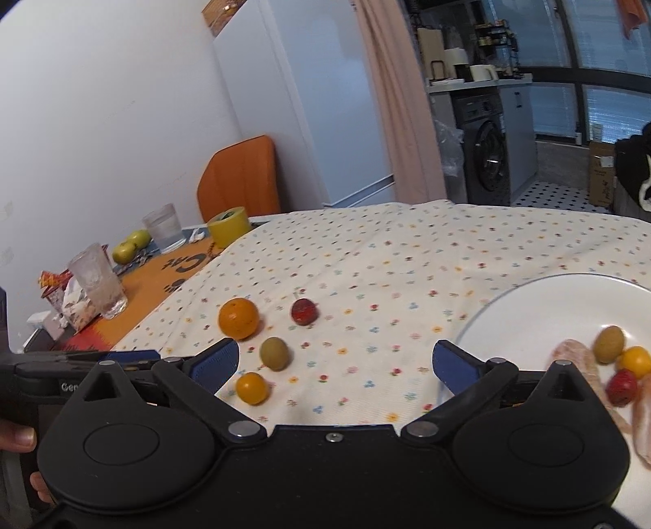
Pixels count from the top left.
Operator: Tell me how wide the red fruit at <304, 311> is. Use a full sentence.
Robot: The red fruit at <304, 311> is approximately 2.5 cm in width.
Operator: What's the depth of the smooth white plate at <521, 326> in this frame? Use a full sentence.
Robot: Along the camera's viewing axis, the smooth white plate at <521, 326> is 18.2 cm out.
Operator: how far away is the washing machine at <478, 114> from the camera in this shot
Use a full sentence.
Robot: Seen from the camera, the washing machine at <478, 114> lies at a depth of 138.7 cm.
